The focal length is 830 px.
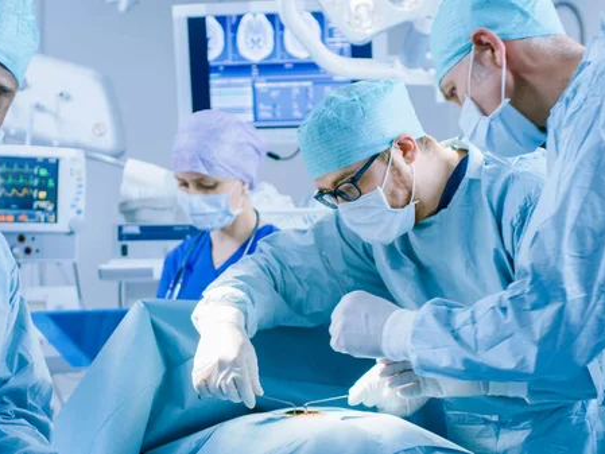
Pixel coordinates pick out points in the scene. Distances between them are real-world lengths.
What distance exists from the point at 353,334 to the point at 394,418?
0.50 ft

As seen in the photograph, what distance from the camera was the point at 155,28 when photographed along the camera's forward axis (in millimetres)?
4370

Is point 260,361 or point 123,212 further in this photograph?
point 123,212

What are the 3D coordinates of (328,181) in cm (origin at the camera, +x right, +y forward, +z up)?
(5, 165, 9)

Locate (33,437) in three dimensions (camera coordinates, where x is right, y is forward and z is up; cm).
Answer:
(-41, 125, -32)

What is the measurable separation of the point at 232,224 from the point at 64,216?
85 cm

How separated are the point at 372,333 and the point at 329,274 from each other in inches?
15.9

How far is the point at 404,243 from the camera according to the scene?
1633mm

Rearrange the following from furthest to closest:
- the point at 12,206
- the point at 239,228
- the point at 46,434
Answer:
the point at 12,206 → the point at 239,228 → the point at 46,434

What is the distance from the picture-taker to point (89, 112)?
127 inches

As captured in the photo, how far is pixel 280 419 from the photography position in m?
1.34

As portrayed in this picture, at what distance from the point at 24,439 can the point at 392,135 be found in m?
0.86

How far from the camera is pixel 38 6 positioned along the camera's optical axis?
432cm

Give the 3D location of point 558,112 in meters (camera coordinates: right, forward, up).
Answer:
(0.34, 1.12, 0.15)

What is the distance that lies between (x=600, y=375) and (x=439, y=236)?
433 millimetres

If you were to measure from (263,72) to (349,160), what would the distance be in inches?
71.3

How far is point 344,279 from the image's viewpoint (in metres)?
1.68

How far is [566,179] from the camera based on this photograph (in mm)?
1010

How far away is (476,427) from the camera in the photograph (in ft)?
4.73

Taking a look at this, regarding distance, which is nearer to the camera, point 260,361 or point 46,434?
point 46,434

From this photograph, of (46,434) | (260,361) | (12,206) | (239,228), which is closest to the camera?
(46,434)

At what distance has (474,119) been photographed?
1.33 m

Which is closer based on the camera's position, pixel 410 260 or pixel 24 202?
pixel 410 260
